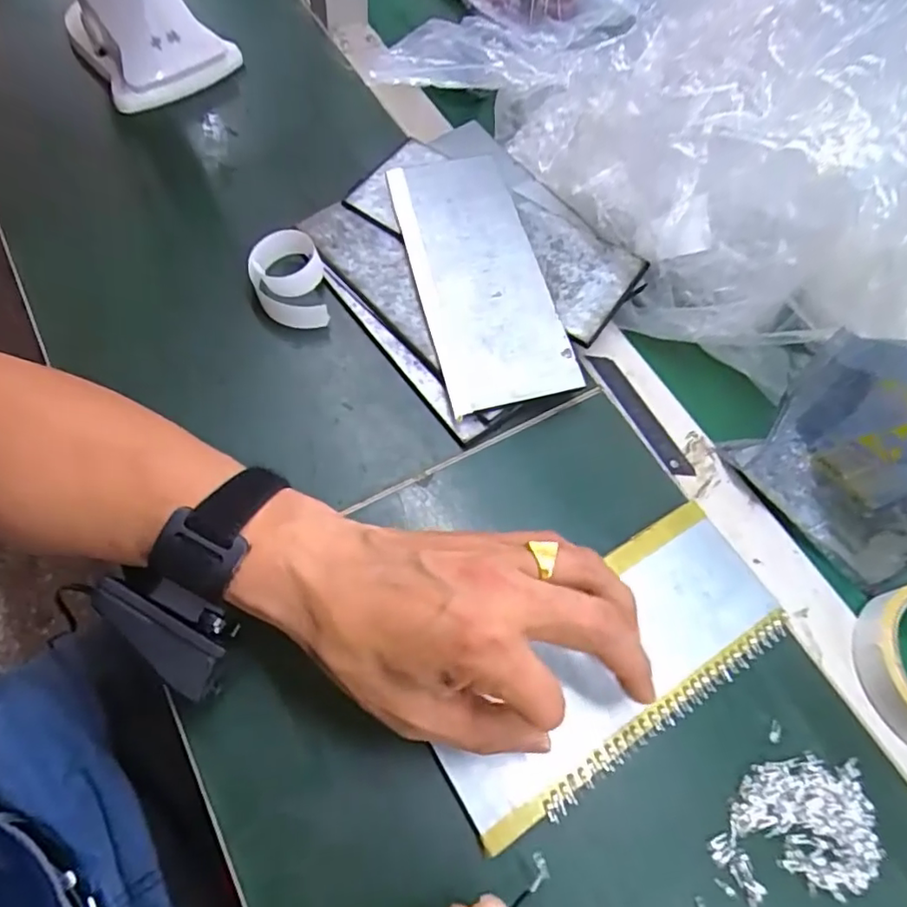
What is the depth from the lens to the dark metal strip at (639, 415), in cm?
37.9
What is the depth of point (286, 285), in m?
0.371
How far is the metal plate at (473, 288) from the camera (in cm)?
39.7
